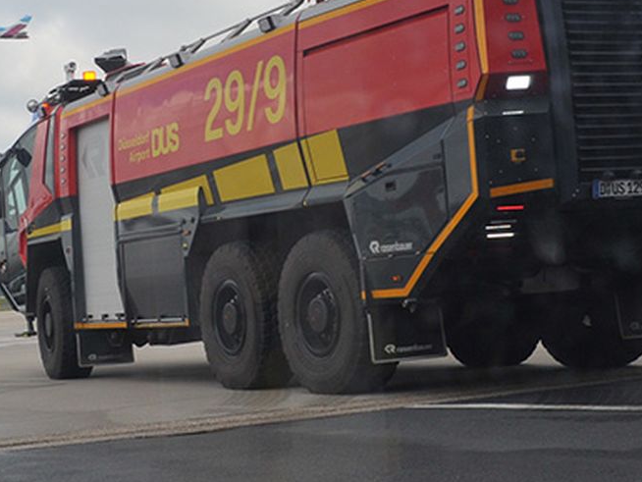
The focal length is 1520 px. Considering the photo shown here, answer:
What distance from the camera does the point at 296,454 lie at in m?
8.26

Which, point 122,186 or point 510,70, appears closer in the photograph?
point 510,70

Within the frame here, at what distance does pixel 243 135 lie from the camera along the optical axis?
1286cm

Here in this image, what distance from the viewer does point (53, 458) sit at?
8.68m

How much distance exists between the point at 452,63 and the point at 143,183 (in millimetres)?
5177

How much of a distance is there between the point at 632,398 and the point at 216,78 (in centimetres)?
506

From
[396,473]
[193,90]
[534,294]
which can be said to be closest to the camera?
[396,473]

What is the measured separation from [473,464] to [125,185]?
8.45 meters

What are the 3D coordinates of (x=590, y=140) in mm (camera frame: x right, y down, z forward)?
(1860, -693, 10517)

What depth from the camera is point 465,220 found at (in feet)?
33.5

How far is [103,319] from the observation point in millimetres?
15886

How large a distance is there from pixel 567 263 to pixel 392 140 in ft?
5.42

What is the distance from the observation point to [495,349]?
13763 mm

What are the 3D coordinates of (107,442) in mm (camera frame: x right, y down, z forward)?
(-1328, 1250, 9432)

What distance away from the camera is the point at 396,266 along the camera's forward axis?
427 inches

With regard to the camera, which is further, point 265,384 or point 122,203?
point 122,203

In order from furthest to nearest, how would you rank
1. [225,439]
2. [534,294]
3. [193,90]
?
[193,90], [534,294], [225,439]

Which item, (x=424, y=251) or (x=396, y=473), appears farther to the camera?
(x=424, y=251)

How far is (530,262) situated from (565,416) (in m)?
2.03

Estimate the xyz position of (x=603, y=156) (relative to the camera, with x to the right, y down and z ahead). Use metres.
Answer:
(1.95, -0.59, 10.55)

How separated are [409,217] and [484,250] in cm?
57

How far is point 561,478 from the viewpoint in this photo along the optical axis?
22.1 feet

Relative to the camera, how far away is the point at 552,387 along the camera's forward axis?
1155 centimetres
